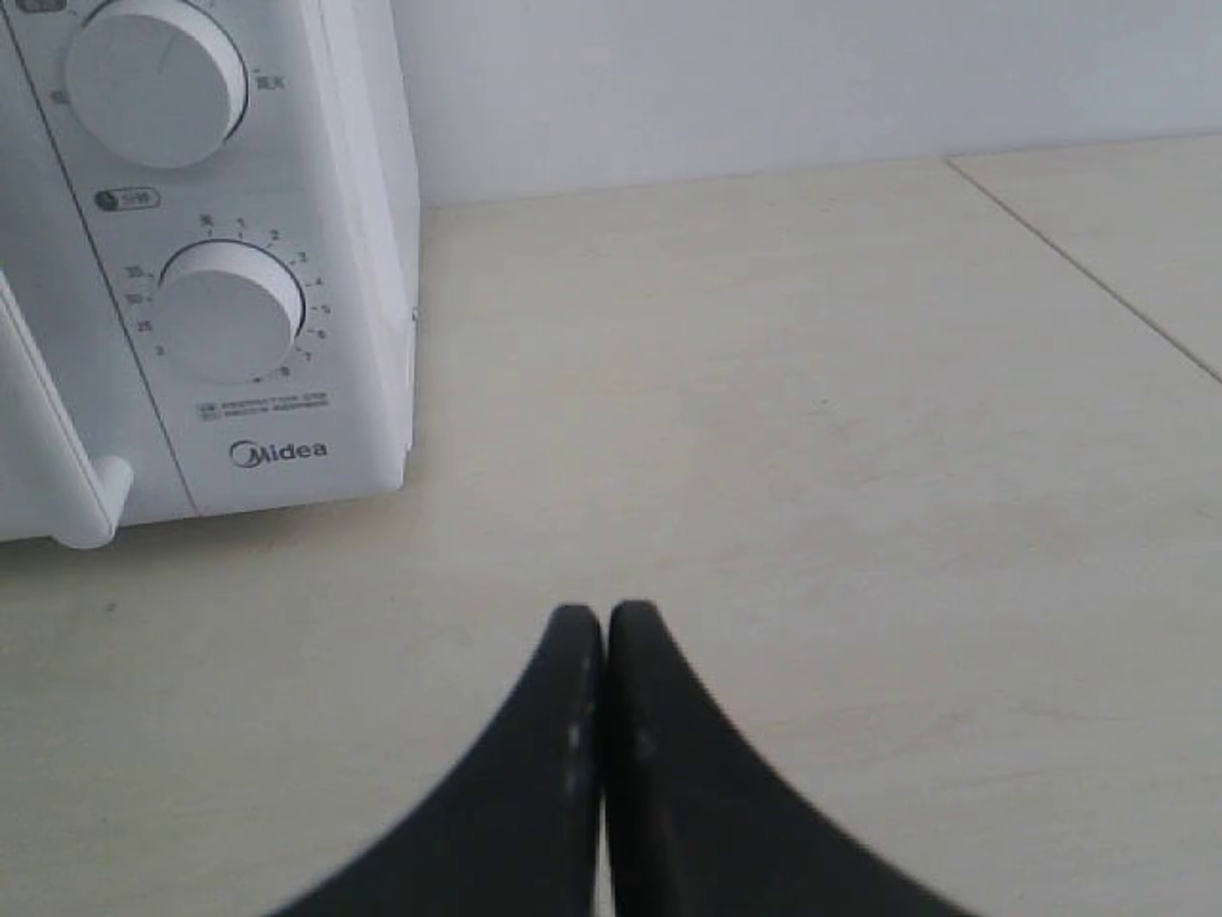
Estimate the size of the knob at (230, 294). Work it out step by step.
Physical size ≈ 4.8 cm
Edge pixels: (230, 241), (230, 381)
Size in pixels = 381 − 241 = 140 px
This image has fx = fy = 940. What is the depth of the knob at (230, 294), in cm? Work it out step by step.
Distance from the camera = focal length × physical size / size in pixels = 940 × 4.8 / 140 = 32.2 cm
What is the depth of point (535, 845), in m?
0.07
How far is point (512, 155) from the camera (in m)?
0.65
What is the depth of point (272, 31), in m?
0.28
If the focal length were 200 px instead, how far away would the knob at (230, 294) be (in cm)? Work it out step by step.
Distance from the camera = focal length × physical size / size in pixels = 200 × 4.8 / 140 = 6.9 cm
